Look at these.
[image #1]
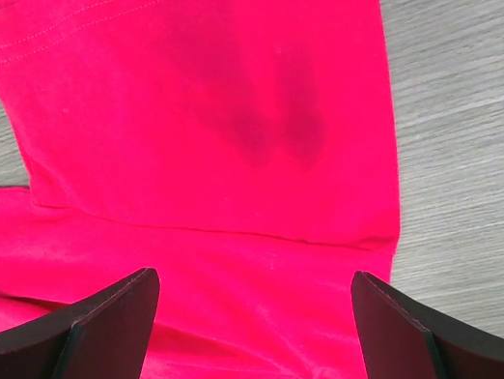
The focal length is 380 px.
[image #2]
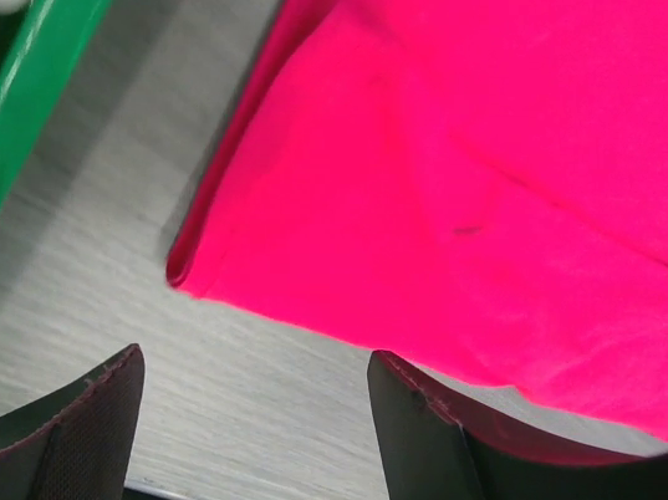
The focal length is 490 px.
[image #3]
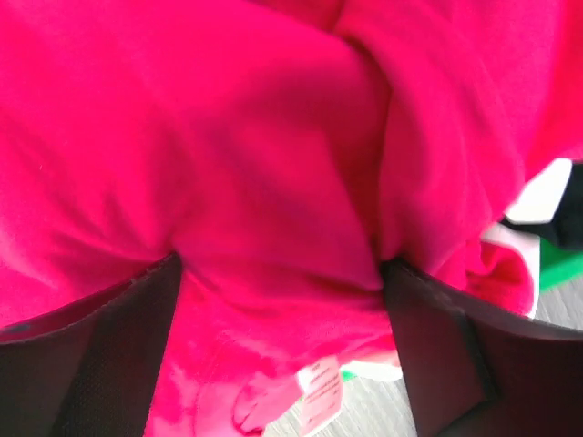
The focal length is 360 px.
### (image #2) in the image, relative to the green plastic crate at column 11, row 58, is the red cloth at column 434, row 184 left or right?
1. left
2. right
2

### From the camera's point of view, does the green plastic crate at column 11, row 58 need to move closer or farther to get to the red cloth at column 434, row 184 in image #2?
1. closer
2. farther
2

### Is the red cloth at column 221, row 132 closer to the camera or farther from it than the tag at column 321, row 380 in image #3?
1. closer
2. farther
1

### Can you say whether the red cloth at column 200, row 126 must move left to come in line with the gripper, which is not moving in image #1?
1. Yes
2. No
2

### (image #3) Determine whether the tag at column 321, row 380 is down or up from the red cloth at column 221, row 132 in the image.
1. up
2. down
2

